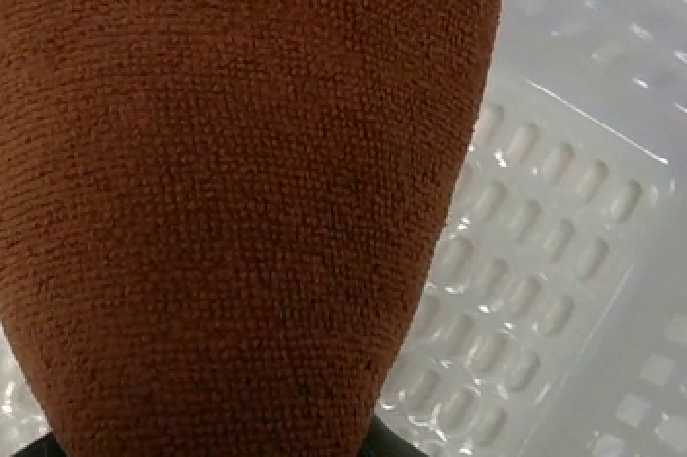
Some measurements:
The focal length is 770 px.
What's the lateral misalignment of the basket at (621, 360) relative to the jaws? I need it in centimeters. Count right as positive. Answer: +9.7
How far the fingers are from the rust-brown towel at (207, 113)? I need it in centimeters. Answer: 7.3
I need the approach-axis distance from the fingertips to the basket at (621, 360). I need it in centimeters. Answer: 2.7
